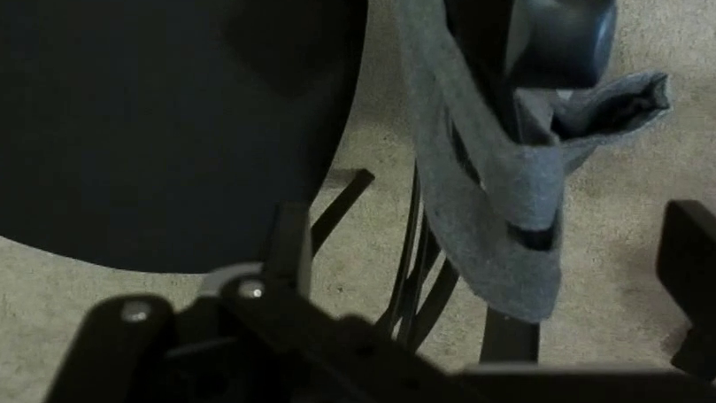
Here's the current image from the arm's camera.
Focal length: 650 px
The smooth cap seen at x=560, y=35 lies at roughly 148 millimetres from the camera.
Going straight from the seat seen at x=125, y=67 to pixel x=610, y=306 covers 912 millimetres.
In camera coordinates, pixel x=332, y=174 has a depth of 1137 millimetres.
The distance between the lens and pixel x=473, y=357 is 1238 millimetres.
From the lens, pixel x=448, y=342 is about 1233 millimetres away.
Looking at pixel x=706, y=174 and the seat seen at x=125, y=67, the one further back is pixel x=706, y=174.
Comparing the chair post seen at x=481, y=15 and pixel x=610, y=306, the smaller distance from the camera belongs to the chair post seen at x=481, y=15.
